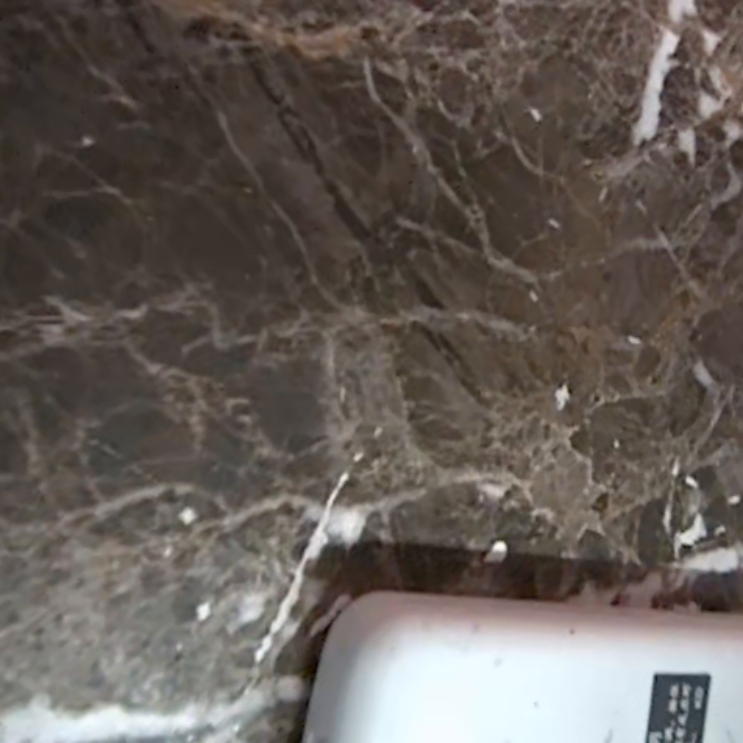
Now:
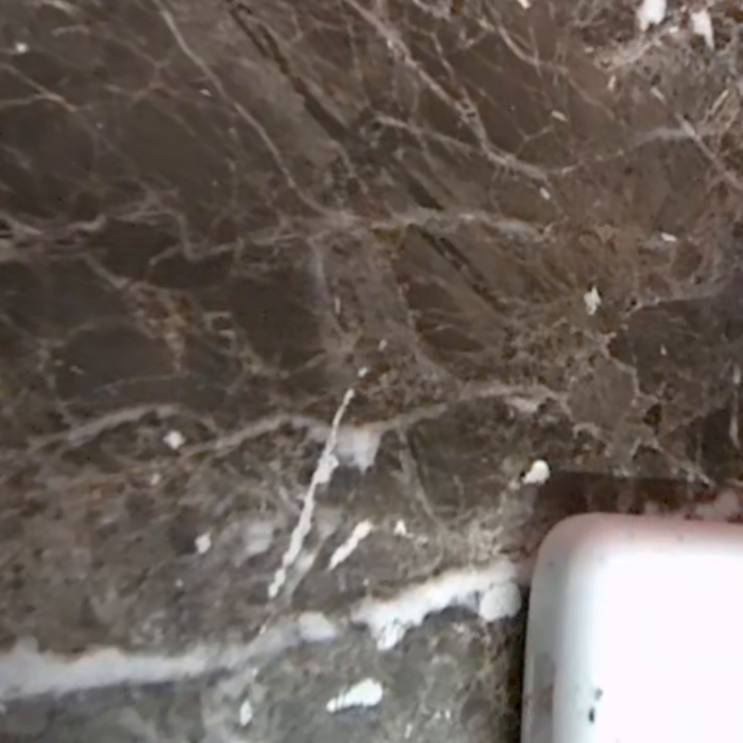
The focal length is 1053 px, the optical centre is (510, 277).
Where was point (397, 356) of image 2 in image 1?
[389, 443]
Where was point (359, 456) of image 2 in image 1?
[346, 534]
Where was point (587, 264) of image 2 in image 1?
[561, 362]
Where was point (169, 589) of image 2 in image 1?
[169, 652]
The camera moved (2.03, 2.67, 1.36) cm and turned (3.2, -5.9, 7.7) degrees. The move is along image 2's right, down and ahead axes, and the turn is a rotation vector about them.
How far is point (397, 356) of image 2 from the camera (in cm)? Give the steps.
Match in image 1: (389, 443)
Lens distortion: small, but non-square pixels can throw off triangulation
Depth ≈ 16.8 cm
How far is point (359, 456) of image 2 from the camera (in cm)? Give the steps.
Match in image 1: (346, 534)
Lens distortion: small, but non-square pixels can throw off triangulation
Depth ≈ 16.3 cm
